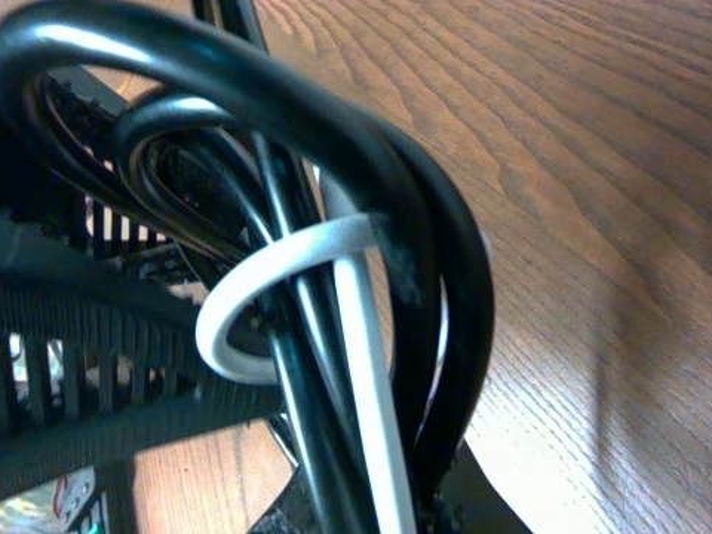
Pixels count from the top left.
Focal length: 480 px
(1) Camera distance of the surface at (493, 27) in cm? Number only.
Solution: 27.6
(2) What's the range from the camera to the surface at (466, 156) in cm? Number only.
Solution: 26.3
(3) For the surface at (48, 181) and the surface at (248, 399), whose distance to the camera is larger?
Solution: surface at (48, 181)
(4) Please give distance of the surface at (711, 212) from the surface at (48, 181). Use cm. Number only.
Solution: 21.4
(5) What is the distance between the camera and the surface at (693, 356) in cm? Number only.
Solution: 16.5
